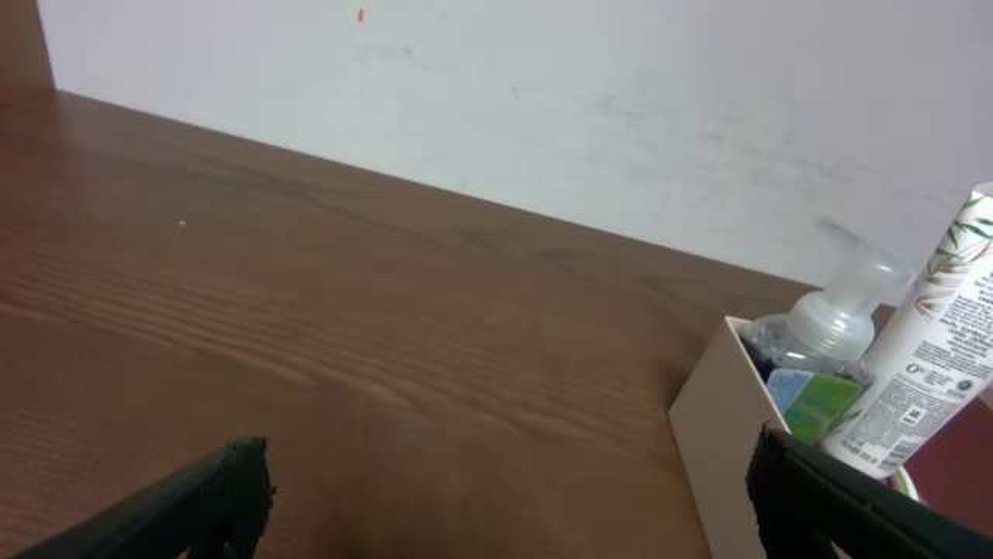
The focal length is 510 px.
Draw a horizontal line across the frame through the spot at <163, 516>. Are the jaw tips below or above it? The jaw tips appear above the spot at <163, 516> in the frame.
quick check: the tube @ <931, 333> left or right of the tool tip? The tube @ <931, 333> is positioned to the gripper's right.
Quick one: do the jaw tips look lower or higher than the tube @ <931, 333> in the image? The jaw tips are lower in the image.
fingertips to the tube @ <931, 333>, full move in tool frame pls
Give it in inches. In the end effector's own frame, reaching the tube @ <931, 333> takes a move of 9.6 inches to the right, 3.1 inches down and 6.7 inches forward.
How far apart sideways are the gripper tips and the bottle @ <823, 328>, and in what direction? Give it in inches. To line the gripper up with the bottle @ <823, 328>, it needs to move 7.1 inches to the right.
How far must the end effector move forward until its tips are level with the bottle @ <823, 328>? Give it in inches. The bottle @ <823, 328> lies ahead of the gripper tips, along the gripper axis, by 6.6 inches.
